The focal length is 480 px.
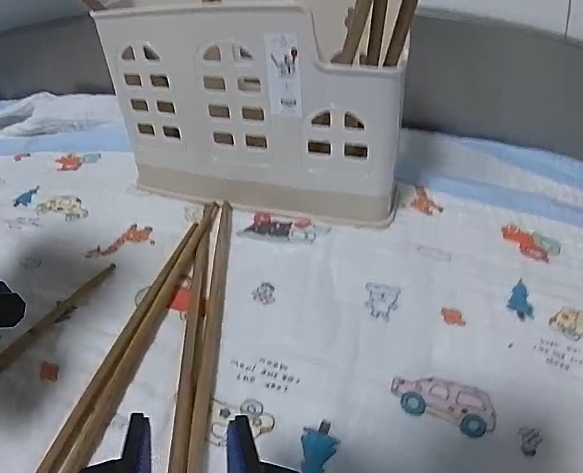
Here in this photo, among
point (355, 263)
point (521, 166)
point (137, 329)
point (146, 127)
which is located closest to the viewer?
point (137, 329)

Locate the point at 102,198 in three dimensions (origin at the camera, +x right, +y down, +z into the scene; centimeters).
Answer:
(-14.5, -3.2, 35.4)

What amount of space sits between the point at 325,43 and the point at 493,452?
0.834 feet

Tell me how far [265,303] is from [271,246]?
4.7 centimetres

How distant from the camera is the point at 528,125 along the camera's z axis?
374mm

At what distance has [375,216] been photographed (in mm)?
313

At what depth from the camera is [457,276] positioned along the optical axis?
0.28 meters

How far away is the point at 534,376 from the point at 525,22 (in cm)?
28.2

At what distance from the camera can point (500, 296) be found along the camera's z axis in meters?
0.27

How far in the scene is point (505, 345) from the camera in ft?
0.80

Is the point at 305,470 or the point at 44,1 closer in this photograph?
the point at 305,470

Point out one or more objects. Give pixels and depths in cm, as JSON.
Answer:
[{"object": "cream plastic utensil holder", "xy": [256, 113], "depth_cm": 28.4}]

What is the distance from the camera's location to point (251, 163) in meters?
0.31

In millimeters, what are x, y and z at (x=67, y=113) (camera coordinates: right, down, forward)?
(-213, -129, 433)

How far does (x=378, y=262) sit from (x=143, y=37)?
0.20 meters

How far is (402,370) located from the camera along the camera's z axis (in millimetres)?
232

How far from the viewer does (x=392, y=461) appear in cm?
19.5

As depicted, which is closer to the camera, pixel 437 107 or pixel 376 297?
pixel 376 297
